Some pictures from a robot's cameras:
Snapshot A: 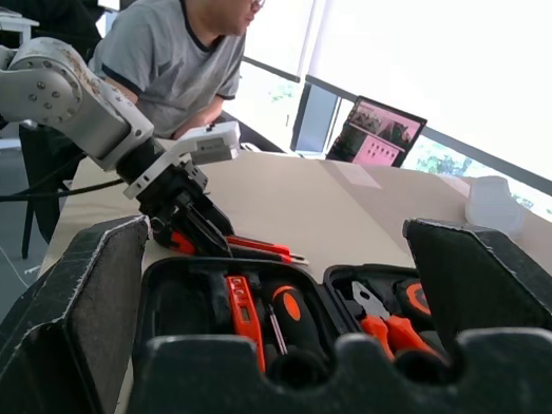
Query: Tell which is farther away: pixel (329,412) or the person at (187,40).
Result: the person at (187,40)
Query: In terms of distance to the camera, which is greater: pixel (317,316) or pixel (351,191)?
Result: pixel (351,191)
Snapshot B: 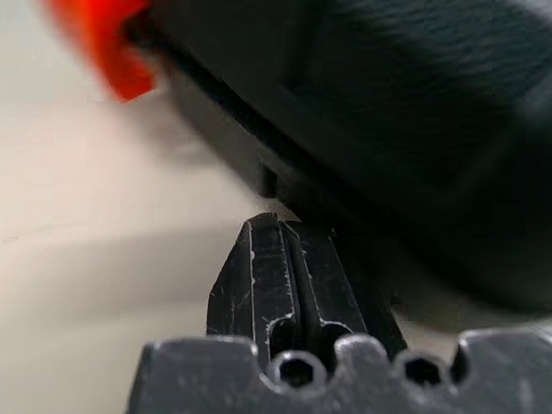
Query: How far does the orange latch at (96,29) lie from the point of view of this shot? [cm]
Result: approximately 8.3 cm
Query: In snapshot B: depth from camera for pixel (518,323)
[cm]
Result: approximately 7.9 cm
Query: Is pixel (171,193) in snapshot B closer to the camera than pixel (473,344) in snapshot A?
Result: no
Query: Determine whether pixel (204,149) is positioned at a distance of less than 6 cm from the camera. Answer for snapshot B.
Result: no
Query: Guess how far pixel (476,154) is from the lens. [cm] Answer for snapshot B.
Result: approximately 6.0 cm
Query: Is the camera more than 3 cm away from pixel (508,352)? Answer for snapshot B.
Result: yes
